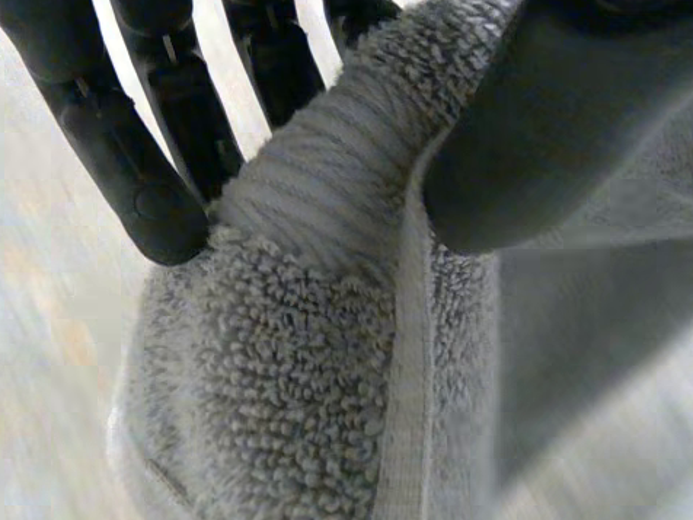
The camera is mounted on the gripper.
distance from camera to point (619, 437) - 61.4cm.
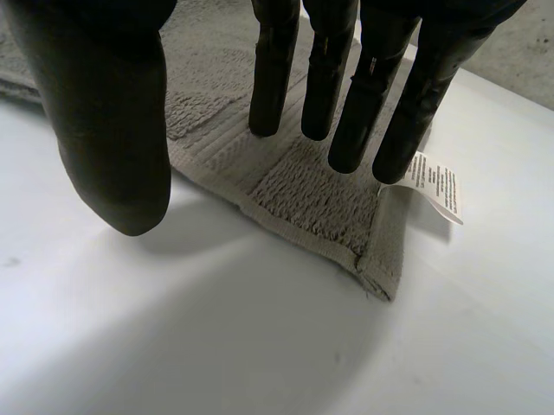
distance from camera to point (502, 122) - 41.6cm.
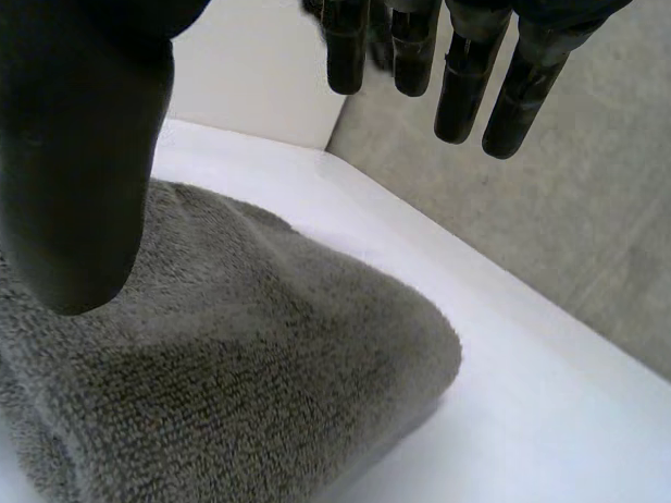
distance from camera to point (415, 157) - 77.1cm.
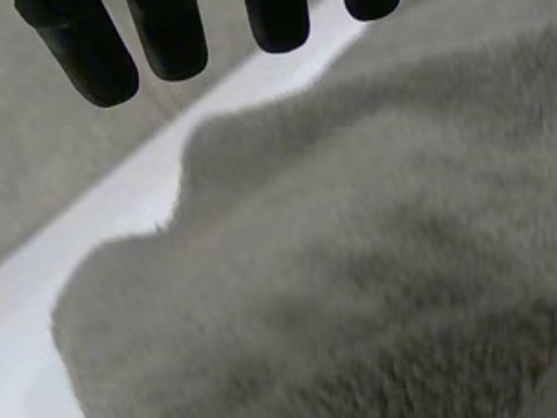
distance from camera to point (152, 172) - 60.7cm.
